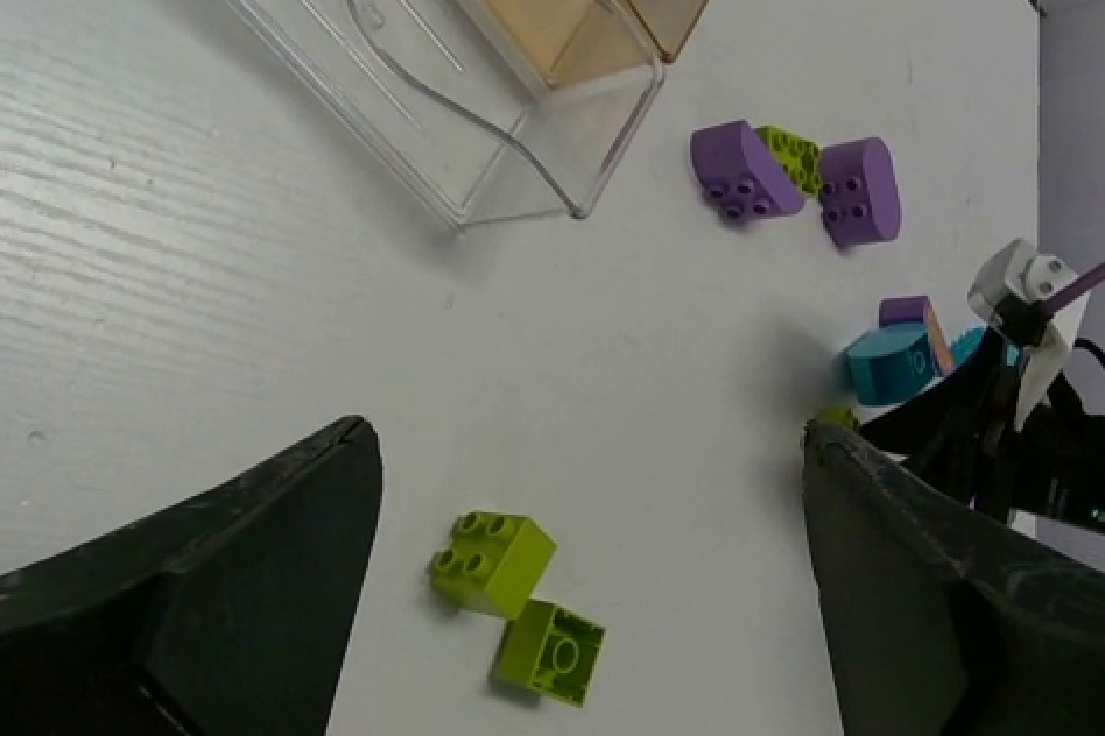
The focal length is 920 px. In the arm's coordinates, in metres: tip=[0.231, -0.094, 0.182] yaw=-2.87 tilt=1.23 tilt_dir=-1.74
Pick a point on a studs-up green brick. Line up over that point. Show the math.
Studs-up green brick: at (490, 567)
Spot straight below the gripper: (144, 446)
Offset right in the picture ≈ 0.107 m
Offset up in the picture ≈ -0.040 m
Picture right, in the arm's axes = (cos(yaw), sin(yaw)) = (cos(-2.87), sin(-2.87)) = (-0.963, -0.268)
Picture up, in the arm's axes = (-sin(yaw), cos(yaw)) = (0.268, -0.963)
Move = offset right * picture right + offset up * picture up = 0.107 * (-0.963, -0.268) + (-0.040) * (0.268, -0.963) = (-0.114, 0.010) m
Target = tip + move = (0.231, -0.094) + (-0.114, 0.010) = (0.117, -0.084) m
Length of the move = sqrt((-0.114)^2 + 0.010^2) = 0.114 m
Lined up before the move (within 0.02 m)? 0.114 >= 0.02, so no
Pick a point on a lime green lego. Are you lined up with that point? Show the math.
Lime green lego: at (796, 154)
Spot straight below the gripper: (144, 446)
Offset right in the picture ≈ 0.311 m
Offset up in the picture ≈ 0.159 m
Picture right, in the arm's axes = (cos(yaw), sin(yaw)) = (cos(-2.87), sin(-2.87)) = (-0.963, -0.268)
Picture up, in the arm's axes = (-sin(yaw), cos(yaw)) = (0.268, -0.963)
Move = offset right * picture right + offset up * picture up = 0.311 * (-0.963, -0.268) + 0.159 * (0.268, -0.963) = (-0.257, -0.236) m
Target = tip + move = (0.231, -0.094) + (-0.257, -0.236) = (-0.026, -0.330) m
Length of the move = sqrt((-0.257)^2 + (-0.236)^2) = 0.349 m
Lined up (within 0.02 m)? 0.349 >= 0.02, so no
